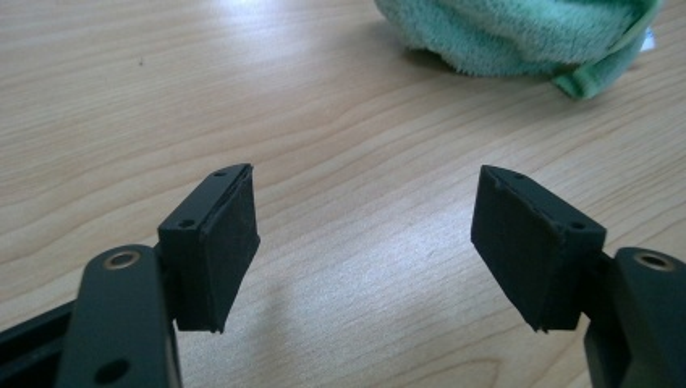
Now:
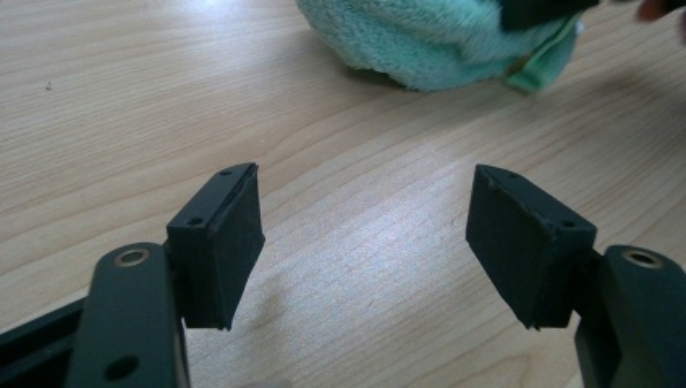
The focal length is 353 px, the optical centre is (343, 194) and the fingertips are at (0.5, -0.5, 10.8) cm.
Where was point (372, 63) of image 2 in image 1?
[427, 42]
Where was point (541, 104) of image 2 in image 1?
[583, 104]
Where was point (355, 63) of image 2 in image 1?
[410, 42]
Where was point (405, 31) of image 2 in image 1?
[459, 15]
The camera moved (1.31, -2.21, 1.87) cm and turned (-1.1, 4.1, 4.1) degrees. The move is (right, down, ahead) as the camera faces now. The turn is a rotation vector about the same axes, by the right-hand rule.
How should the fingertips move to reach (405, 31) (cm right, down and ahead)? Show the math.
Match in image 1: (459, 15)
Lens distortion: small
Without the rotation = (459, 15) rotated by (1.1, -4.1, -4.1) degrees = (420, 3)
Disparity in y = 3 − 31 = -28 px
Pixels from centre = 3 − 194 = -191 px
Depth = (focal length × move down − pixels from centre × move ahead) / disparity = (353 × (-2.21) − (-191) × 1.87) / (-28) = (-780.13 − (-357.17)) / (-28) = -422.96 / (-28) = 15.1 cm
Right of the camera = (x − centre x) × depth / focal length = (405 − 343) × 15.1 / 353 = 2.7 cm
Down from the camera = (y − centre y) × depth / focal length = (31 − 194) × 15.1 / 353 = -7.0 cm
Offset = (right, down, depth) − fingertips = (2.7, -7.0, 15.1) − (0.5, -0.5, 10.8) = (2.2, -6.5, 4.3) cm
Would the fingertips close on that exact spot? no
